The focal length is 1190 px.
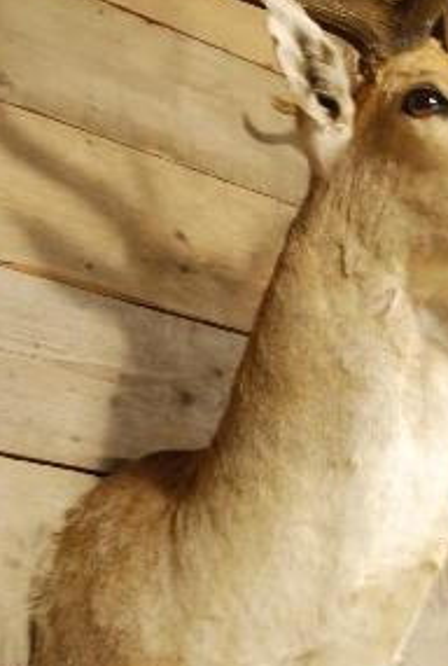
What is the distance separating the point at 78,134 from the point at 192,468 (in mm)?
555

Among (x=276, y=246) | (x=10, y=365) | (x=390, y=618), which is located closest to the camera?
(x=390, y=618)

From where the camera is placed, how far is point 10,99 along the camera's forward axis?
5.39 feet

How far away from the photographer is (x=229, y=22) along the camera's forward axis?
193cm

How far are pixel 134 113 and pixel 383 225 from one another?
575 mm

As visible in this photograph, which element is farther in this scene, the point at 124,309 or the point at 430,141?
the point at 124,309

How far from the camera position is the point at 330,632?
119cm

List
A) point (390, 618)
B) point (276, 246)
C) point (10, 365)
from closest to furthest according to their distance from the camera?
point (390, 618) → point (10, 365) → point (276, 246)

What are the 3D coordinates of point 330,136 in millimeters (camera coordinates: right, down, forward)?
(127, -235, 1405)

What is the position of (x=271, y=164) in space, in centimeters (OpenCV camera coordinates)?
(8, -27, 187)

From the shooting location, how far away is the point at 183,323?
1.64 m

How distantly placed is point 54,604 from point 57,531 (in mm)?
94

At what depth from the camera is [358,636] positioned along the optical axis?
1.19 metres

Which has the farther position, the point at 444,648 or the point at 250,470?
the point at 444,648

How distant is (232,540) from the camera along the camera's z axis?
1.25m

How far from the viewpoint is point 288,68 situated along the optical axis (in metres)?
1.38

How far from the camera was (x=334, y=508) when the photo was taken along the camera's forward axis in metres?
1.21

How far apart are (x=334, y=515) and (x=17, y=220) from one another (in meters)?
0.62

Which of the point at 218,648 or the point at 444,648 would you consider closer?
the point at 218,648

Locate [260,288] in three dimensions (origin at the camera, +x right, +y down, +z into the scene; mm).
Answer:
(53, -65, 1734)

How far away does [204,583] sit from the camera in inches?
49.0

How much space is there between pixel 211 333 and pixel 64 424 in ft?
0.88

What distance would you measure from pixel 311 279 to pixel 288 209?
542 millimetres
